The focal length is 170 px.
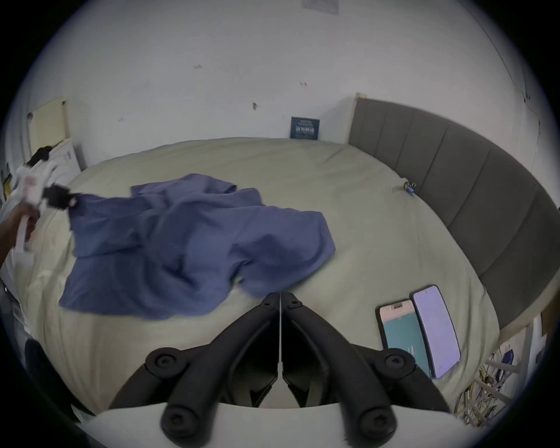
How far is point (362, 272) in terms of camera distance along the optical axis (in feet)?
0.793

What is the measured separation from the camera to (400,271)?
24.0cm

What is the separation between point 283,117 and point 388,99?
749mm

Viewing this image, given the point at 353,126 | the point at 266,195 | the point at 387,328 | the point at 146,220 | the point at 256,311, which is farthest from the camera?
the point at 353,126

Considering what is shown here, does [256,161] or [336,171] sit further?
[256,161]

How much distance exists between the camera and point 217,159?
54.9cm

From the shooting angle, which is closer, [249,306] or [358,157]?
[249,306]

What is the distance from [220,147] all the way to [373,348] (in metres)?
0.811

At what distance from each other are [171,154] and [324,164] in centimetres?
66.6

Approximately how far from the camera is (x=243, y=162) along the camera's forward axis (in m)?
0.519

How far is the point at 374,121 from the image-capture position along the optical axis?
0.590m

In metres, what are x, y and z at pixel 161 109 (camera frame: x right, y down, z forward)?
(-0.737, -0.709, 0.684)

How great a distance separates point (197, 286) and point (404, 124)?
2.484 feet

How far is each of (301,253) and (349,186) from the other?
282 millimetres

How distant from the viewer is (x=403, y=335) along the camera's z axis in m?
0.158

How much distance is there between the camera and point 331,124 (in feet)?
2.920

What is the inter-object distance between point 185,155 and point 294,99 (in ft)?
2.218

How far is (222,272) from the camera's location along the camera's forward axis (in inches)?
8.02

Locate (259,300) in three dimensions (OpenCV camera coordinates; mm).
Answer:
(-28, 102, 205)

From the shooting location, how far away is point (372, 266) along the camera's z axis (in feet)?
0.817

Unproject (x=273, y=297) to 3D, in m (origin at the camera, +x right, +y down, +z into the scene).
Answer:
(-0.004, 0.047, 0.100)

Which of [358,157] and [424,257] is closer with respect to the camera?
[424,257]

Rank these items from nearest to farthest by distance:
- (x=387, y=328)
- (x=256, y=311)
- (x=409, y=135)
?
(x=256, y=311) < (x=387, y=328) < (x=409, y=135)
